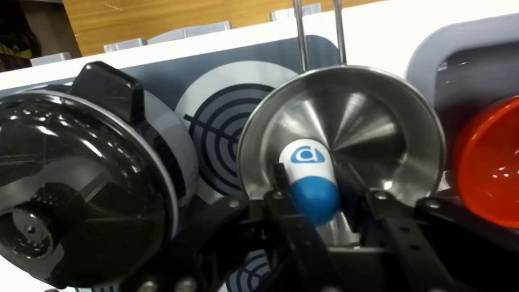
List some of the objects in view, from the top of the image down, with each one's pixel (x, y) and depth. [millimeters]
1. stainless steel pan: [378, 132], 188 mm
2. red bowl: [485, 153], 244 mm
3. black pot: [97, 172], 148 mm

